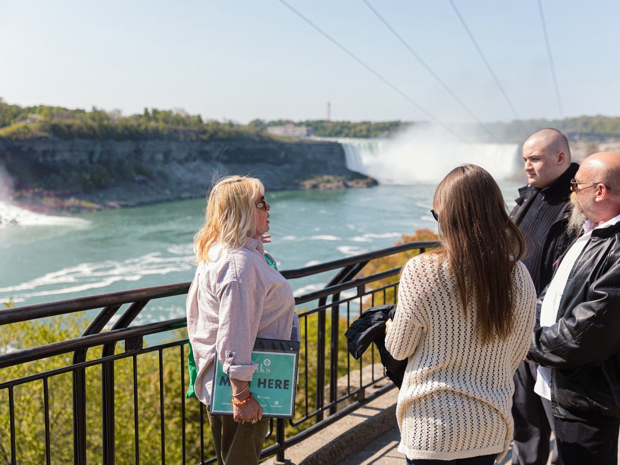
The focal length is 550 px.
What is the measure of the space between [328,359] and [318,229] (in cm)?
3420

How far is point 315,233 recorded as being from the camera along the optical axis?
161 ft

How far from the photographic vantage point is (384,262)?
2657 centimetres

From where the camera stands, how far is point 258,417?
6.62 ft

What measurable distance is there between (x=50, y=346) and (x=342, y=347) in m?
18.9

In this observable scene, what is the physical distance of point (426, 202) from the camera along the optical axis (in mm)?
66289

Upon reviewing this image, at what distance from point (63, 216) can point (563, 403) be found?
211 ft

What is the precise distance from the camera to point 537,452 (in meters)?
2.70

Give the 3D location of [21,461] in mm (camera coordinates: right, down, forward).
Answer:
(-4935, 3923, 9485)

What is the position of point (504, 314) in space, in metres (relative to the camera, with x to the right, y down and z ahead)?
(0.57, 0.24, 1.62)

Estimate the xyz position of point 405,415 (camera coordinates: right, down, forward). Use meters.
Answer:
(0.30, 0.57, 1.72)

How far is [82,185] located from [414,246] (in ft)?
224

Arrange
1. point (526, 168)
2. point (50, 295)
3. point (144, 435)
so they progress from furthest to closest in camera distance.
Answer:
point (50, 295), point (144, 435), point (526, 168)

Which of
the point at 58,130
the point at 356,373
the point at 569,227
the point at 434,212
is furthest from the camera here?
the point at 58,130

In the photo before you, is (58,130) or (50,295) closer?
(50,295)

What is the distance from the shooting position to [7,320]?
5.80ft

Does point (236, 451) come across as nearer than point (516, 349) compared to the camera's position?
No

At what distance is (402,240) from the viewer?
132 ft

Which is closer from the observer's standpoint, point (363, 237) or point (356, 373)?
point (356, 373)

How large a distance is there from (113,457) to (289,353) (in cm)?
93

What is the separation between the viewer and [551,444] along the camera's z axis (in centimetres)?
327

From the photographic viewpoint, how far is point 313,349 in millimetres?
18109

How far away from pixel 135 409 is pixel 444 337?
1.36 metres
